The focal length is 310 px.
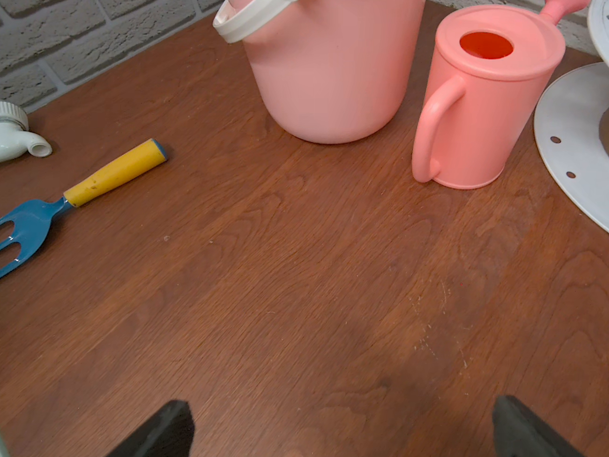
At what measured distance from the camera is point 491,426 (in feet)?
0.635

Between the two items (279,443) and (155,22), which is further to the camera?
(155,22)

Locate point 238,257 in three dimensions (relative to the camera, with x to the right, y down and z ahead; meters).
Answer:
(-0.058, 0.025, 0.300)

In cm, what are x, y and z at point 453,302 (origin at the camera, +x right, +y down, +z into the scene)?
(12.4, 5.7, 24.2)

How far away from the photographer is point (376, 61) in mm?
273

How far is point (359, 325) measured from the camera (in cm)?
24.6

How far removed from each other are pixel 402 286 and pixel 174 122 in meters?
0.338

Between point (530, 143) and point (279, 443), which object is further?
point (530, 143)

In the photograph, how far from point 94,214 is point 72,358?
13.9 cm

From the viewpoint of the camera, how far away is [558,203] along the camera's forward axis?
272mm

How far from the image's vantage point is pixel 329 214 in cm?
30.8

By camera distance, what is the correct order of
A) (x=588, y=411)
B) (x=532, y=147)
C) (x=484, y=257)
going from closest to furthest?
1. (x=588, y=411)
2. (x=484, y=257)
3. (x=532, y=147)

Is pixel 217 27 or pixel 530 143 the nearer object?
pixel 217 27

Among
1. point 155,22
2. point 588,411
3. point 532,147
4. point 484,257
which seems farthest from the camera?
point 155,22

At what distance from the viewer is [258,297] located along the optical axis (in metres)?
0.275

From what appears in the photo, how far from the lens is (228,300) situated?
279mm

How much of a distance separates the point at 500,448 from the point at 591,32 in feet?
1.053

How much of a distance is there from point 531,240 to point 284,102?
0.266 meters

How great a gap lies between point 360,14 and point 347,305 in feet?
0.691

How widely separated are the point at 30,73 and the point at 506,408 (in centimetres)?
69.3

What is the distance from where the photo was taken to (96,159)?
403mm

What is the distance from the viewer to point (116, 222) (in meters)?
0.345

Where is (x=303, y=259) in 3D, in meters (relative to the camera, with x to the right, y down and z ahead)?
(0.001, 0.027, 0.287)
